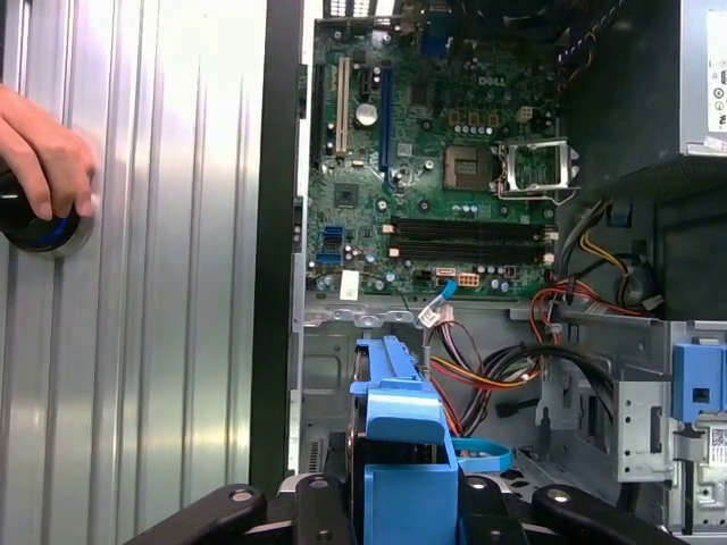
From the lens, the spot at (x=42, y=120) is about 35.3cm away.
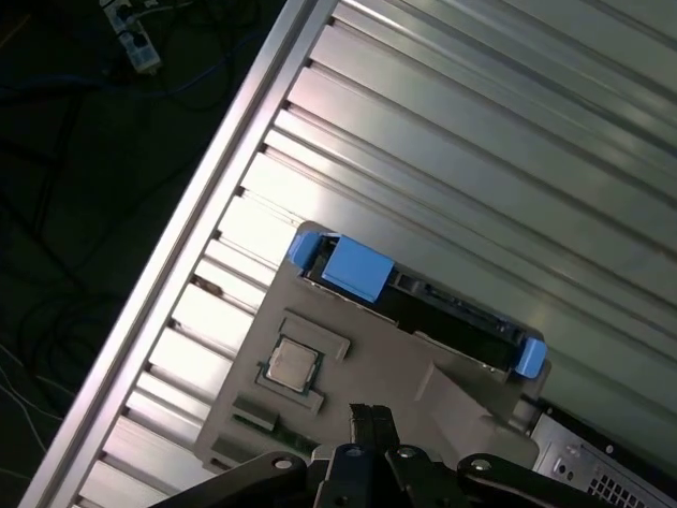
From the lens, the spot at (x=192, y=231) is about 34.8cm away.
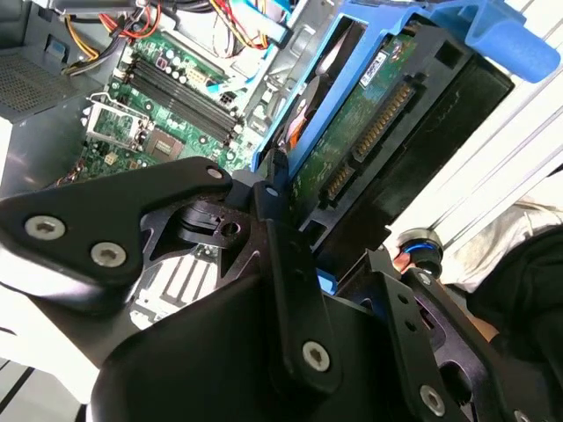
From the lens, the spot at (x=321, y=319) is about 7.5cm away.
